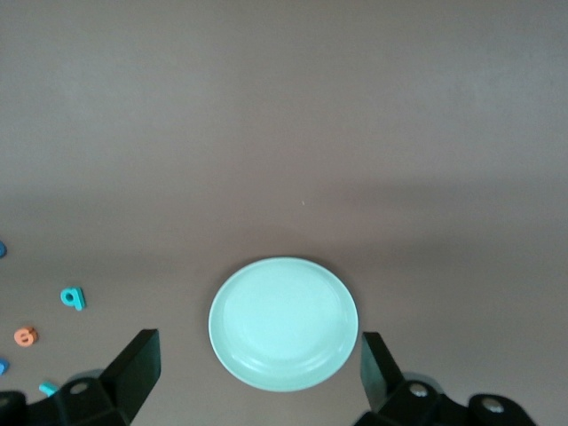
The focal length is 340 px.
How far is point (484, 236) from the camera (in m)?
0.453
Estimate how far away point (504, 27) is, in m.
0.394
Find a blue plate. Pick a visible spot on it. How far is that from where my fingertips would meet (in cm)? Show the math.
Where the fingertips would meet: pixel (263, 339), depth: about 16.4 cm
Blue plate: pixel (282, 315), depth: about 47.4 cm
Ahead = object depth - fingertip depth = 47.4 - 16.4 = 31.0 cm
Right of the fingertips: about 0.6 cm
Down from the fingertips: about 8.0 cm
Total distance = sqrt(ahead^2 + right^2 + down^2) = sqrt(31.0^2 + 0.6^2 + 8.0^2) = 32.0 cm
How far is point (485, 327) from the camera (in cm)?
48.5
